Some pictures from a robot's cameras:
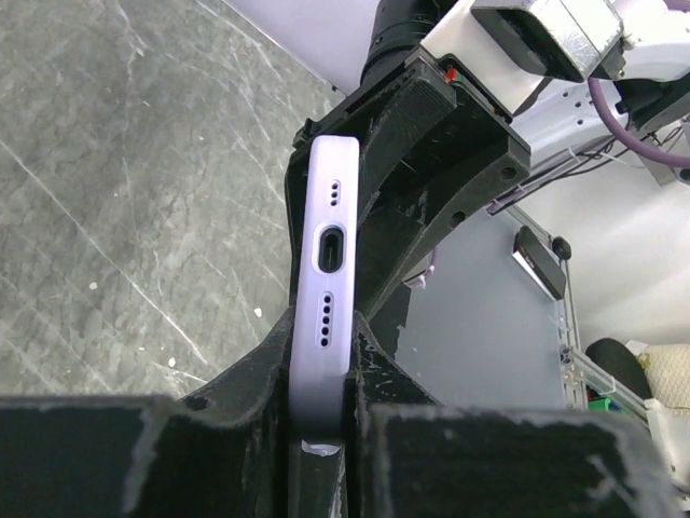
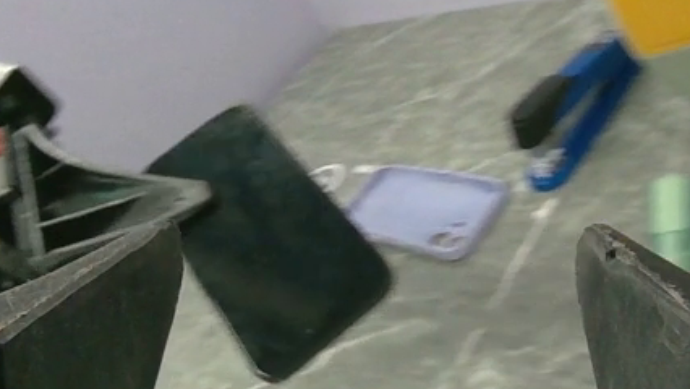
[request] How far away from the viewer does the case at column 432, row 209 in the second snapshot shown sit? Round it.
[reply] Its depth is about 57 centimetres.
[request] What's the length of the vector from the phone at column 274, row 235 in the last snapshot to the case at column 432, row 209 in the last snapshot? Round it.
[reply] My estimate is 26 centimetres.
